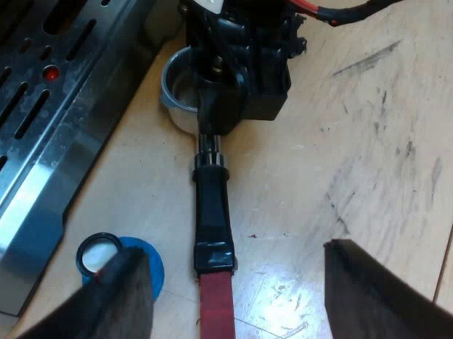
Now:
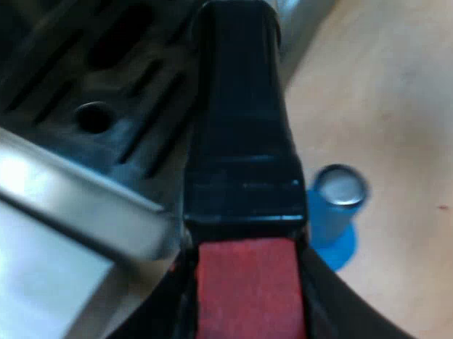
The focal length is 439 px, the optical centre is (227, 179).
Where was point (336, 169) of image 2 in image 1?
[98, 239]
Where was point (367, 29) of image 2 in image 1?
hidden
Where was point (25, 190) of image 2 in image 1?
out of view
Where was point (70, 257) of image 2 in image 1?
out of view
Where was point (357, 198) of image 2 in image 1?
hidden
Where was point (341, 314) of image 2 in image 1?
on the gripper
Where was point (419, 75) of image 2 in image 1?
hidden
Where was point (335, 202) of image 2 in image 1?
[92, 272]
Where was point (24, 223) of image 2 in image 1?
out of view
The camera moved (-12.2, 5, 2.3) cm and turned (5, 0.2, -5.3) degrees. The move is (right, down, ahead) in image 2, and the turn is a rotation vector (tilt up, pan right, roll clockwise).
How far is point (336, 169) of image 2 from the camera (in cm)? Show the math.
Same point in image 1: (98, 239)
Lens distortion: small
With the camera's turn undone = (98, 239) rotated by (-5, -0.2, 5.3) degrees = (88, 266)
Parallax in x = 88 − 336 = -248 px
Pixels from centre = 88 − 227 = -139 px
Depth = (focal length × move right − pixels from centre × move ahead) ÷ parallax = (439 × (-12.2) − (-139) × 2.3) ÷ (-248) = (-5355.8 − (-319.7)) ÷ (-248) = -5036.1 ÷ (-248) = 20.3 cm
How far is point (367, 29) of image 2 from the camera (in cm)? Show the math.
Same point in image 1: hidden, so can't triangulate
Depth by eye ≈ 34.1 cm
